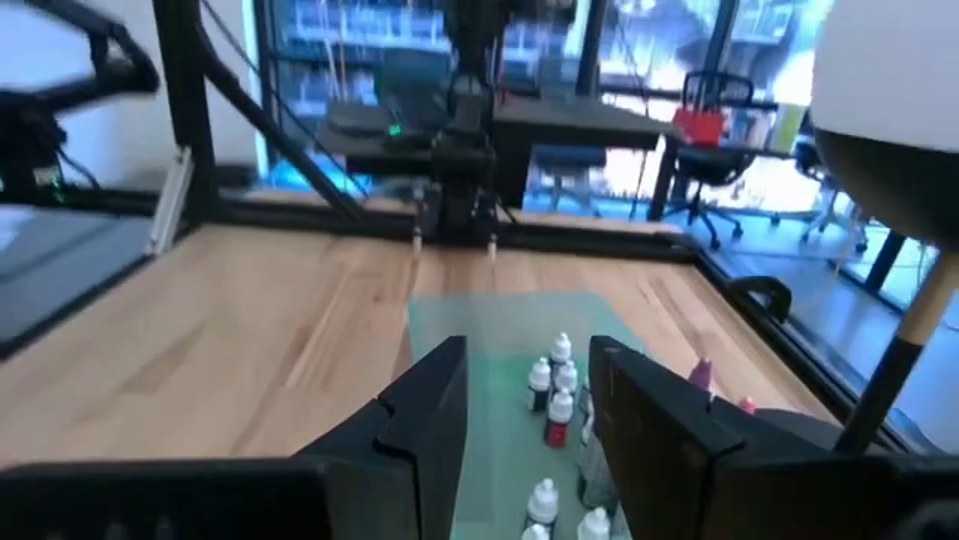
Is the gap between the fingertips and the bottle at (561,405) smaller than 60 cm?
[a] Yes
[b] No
[a] Yes
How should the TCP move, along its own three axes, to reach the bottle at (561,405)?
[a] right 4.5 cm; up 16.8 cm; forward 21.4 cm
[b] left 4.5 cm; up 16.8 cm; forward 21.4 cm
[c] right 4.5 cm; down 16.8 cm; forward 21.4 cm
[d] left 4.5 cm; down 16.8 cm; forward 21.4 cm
[c] right 4.5 cm; down 16.8 cm; forward 21.4 cm
